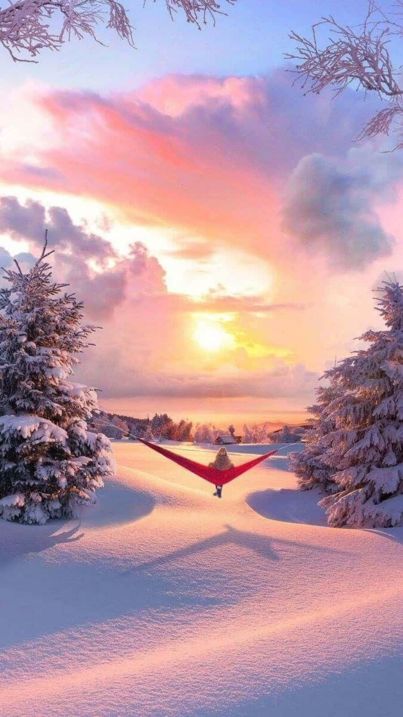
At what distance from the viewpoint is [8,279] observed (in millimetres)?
11242

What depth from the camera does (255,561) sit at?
825cm

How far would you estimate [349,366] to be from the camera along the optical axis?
1338 centimetres

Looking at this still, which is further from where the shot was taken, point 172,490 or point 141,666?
point 172,490

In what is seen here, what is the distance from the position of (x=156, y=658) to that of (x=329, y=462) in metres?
9.27

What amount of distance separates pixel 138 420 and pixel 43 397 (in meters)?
59.0

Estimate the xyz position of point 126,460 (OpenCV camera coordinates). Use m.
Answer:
(-3.61, 4.91, 24.00)

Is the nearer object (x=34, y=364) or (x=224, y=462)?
(x=34, y=364)

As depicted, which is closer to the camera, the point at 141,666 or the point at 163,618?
the point at 141,666

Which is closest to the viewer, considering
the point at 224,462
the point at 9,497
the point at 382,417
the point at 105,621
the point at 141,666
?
the point at 141,666

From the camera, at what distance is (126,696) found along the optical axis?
3938 millimetres

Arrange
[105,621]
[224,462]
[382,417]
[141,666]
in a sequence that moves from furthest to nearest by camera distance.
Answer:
[224,462] > [382,417] > [105,621] > [141,666]

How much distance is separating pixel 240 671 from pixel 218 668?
215 mm

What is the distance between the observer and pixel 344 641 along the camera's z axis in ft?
15.2

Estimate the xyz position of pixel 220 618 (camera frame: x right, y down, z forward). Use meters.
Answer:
(0.23, 3.26, 6.23)

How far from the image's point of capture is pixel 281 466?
27.1 meters

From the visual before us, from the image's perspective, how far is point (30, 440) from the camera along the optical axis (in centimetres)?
973

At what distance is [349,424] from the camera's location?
13.5 meters

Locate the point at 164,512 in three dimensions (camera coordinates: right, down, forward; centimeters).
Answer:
(-85, 357, 1147)

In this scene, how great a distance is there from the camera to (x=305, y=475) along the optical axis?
1778 centimetres

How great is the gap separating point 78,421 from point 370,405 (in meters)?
7.46

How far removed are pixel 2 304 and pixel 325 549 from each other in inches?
338

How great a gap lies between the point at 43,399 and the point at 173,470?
1322 cm
